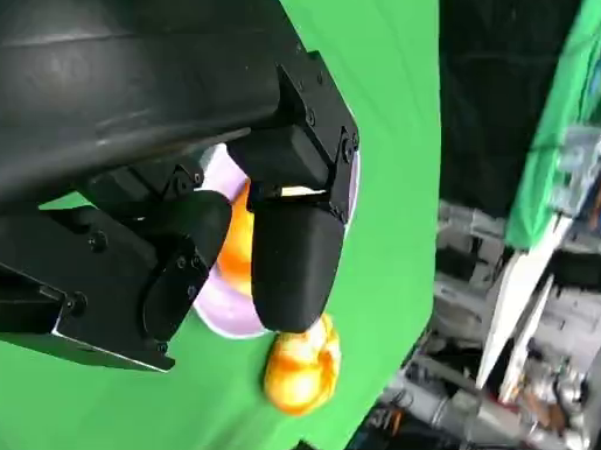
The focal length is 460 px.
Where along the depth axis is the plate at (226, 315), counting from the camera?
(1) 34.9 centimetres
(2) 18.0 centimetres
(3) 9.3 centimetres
(1)
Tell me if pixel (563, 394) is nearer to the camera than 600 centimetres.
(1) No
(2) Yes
(2)
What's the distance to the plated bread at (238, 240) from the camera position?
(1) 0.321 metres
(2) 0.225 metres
(1)
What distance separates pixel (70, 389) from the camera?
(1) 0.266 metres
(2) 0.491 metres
(1)
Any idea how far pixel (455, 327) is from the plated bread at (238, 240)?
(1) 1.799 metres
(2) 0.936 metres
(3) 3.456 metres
(3)
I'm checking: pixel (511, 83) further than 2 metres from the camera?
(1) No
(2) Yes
(1)
